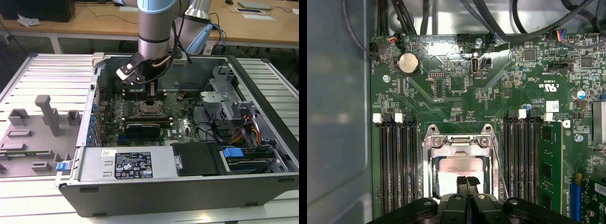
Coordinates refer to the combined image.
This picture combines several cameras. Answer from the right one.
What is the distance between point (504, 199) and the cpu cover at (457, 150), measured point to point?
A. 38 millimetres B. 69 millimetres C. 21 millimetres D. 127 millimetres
B
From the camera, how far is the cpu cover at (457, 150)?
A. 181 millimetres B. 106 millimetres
A
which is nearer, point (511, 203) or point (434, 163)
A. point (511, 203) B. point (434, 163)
A
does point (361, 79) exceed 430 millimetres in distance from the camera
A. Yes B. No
B
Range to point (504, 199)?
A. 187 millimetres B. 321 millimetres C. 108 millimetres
A
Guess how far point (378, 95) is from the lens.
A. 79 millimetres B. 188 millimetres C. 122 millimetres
B
